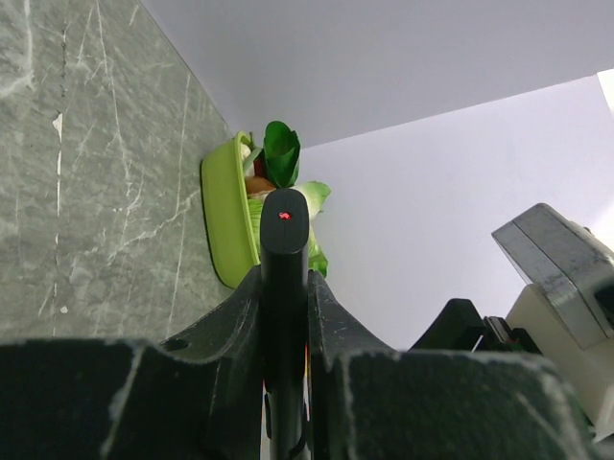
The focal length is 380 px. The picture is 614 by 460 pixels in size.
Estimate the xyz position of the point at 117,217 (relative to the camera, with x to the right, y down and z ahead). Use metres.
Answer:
(-0.190, -0.016, 0.377)

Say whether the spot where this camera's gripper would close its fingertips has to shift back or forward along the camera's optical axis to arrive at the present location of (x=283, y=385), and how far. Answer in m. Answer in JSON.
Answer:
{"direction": "back", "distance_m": 0.029}

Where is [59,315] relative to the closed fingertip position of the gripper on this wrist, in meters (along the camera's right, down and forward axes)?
(-0.180, 0.045, 0.132)

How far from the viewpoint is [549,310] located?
15.3cm

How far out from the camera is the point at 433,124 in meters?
0.949

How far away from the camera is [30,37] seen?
31.7 cm

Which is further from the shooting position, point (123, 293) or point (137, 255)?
point (137, 255)

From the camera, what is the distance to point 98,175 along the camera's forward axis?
1.194 ft

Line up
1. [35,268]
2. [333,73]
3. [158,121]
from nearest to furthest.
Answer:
1. [35,268]
2. [158,121]
3. [333,73]

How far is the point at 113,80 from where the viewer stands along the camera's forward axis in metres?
0.427

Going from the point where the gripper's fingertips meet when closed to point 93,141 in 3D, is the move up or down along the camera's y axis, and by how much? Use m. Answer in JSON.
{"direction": "up", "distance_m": 0.108}

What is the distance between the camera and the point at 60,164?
1.043 ft

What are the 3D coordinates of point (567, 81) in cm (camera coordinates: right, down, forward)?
(64.1, -36.9, 90.9)

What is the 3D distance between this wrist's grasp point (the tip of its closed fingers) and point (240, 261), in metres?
0.420

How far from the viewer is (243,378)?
74mm

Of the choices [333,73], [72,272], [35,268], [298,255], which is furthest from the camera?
[333,73]

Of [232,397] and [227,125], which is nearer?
[232,397]

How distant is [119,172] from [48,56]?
4.71 inches

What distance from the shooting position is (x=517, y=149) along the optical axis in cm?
88.8

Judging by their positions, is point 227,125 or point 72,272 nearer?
point 72,272

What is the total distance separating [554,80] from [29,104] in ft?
3.447

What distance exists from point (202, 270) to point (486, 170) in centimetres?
70.6

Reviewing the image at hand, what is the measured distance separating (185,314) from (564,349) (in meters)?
0.411

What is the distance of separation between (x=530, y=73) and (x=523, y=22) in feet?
0.559

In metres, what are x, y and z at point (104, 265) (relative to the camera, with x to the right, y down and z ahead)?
(-0.185, 0.031, 0.342)

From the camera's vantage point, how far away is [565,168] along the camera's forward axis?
856mm

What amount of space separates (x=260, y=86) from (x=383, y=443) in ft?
2.721
